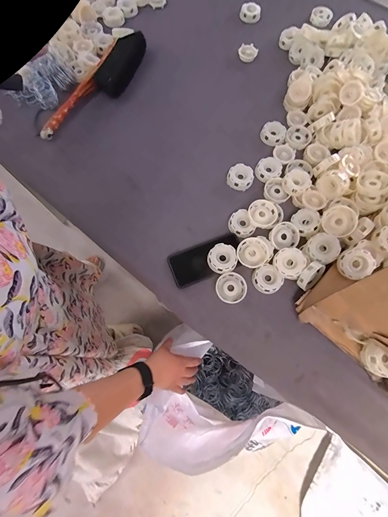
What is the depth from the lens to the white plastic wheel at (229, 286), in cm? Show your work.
Edges: (231, 272), (231, 304)
Actual size across the view ≈ 6.7 cm
Size in pixels = 304 - 272 = 32 px
Focal length ≈ 250 px
Distance from the camera = focal length · actual size / size in pixels = 250 · 6.7 / 32 = 52.3 cm
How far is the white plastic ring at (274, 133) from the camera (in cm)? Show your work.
Edges: (259, 133), (286, 133)
Actual size across the view ≈ 6.6 cm
Size in pixels = 286 - 259 = 27 px
Distance from the camera = focal length · actual size / size in pixels = 250 · 6.6 / 27 = 61.1 cm
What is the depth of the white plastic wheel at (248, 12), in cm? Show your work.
Edges: (250, 1), (250, 24)
Actual size across the view ≈ 6.9 cm
Size in pixels = 24 - 1 = 23 px
Distance from the camera = focal length · actual size / size in pixels = 250 · 6.9 / 23 = 75.0 cm
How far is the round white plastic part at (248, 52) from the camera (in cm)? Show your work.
Edges: (237, 52), (258, 52)
Actual size across the view ≈ 6.0 cm
Size in pixels = 258 - 237 = 21 px
Distance from the camera = focal length · actual size / size in pixels = 250 · 6.0 / 21 = 71.4 cm
